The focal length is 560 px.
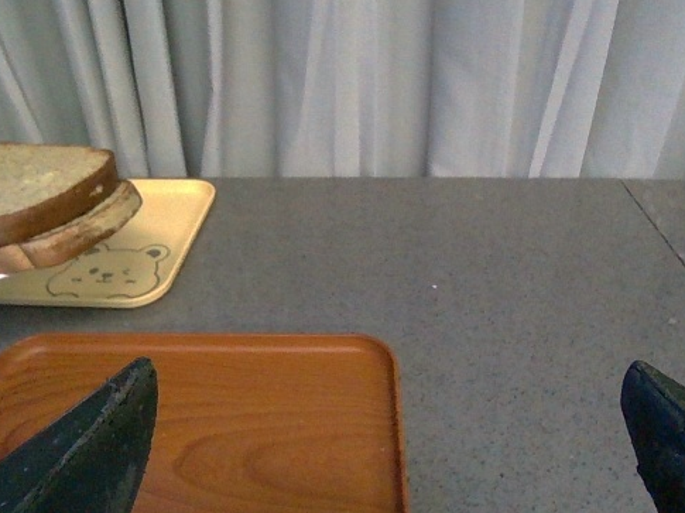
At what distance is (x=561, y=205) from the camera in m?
0.630

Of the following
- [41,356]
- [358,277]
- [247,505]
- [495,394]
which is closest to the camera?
[247,505]

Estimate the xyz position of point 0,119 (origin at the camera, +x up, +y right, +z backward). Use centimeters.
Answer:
(16.8, -41.9, -68.3)

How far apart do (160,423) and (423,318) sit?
221 mm

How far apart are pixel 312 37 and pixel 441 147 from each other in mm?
194

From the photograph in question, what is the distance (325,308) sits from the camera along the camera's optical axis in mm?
488

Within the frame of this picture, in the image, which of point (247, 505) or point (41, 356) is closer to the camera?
point (247, 505)

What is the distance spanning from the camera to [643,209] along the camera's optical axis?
62.4cm

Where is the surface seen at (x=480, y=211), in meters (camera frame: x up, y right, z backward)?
(0.050, 0.153, -0.623)

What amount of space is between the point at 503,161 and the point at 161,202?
1.315 ft

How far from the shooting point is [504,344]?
1.475 feet

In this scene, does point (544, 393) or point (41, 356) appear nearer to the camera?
point (544, 393)

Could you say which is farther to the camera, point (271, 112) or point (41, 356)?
point (271, 112)

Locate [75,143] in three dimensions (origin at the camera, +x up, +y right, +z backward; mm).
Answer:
(142, -335, -702)

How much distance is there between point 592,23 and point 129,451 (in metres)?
0.600

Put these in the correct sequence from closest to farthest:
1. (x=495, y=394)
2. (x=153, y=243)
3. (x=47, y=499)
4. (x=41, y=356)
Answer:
1. (x=47, y=499)
2. (x=495, y=394)
3. (x=41, y=356)
4. (x=153, y=243)

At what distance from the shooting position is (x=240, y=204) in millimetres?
647

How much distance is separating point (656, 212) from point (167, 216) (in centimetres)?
54.2

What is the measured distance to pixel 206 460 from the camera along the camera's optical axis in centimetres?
36.1

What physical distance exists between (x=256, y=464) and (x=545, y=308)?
10.87 inches

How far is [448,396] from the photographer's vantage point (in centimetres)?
40.4

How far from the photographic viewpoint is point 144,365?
0.314 ft

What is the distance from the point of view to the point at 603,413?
391 millimetres
